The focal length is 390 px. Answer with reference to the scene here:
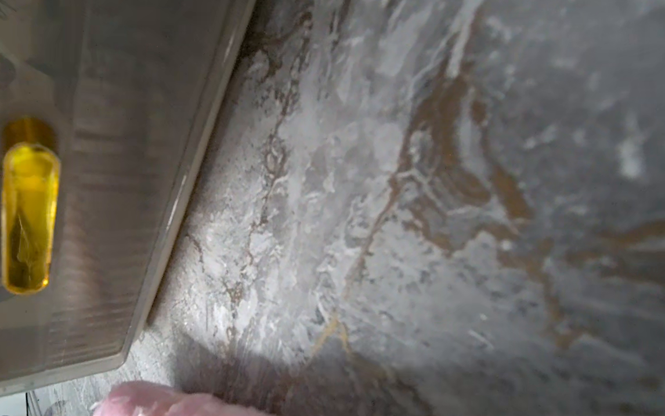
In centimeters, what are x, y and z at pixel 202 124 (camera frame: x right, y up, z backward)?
(-4.2, 2.5, -12.2)

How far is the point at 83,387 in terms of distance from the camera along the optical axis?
0.276 m

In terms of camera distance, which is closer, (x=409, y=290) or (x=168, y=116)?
(x=409, y=290)

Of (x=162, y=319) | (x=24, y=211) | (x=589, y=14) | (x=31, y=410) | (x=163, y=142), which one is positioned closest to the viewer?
(x=589, y=14)

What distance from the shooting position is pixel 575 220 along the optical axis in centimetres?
6.6

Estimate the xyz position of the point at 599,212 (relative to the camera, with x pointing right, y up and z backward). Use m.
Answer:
(0.036, -0.001, -0.064)

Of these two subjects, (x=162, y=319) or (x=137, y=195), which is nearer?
(x=137, y=195)

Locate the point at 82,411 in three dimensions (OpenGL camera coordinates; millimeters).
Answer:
(-209, -160, -278)

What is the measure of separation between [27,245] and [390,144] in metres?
0.103

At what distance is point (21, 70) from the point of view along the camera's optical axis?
0.267ft

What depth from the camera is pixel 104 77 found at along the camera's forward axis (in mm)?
94

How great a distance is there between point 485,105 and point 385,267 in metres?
0.033

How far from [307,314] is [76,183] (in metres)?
0.077

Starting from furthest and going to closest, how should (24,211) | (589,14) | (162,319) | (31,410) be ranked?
(31,410), (162,319), (24,211), (589,14)

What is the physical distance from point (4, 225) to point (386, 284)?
0.103 meters

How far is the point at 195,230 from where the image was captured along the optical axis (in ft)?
0.466

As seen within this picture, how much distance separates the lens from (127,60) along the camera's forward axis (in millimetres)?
96

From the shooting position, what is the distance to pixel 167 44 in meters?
0.102

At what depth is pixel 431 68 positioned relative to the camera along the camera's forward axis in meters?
0.082

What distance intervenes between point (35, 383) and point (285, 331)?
0.401 ft

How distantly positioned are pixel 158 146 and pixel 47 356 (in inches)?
3.83

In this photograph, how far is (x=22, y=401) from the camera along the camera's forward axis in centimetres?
52.9
